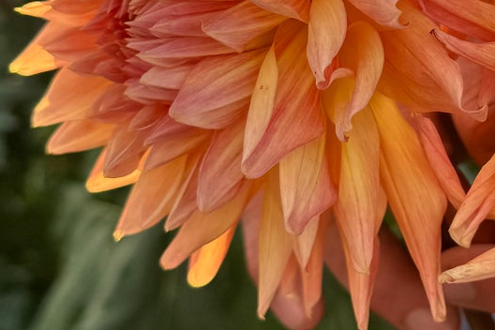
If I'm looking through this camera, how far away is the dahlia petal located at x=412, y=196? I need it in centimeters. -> 40.6 cm
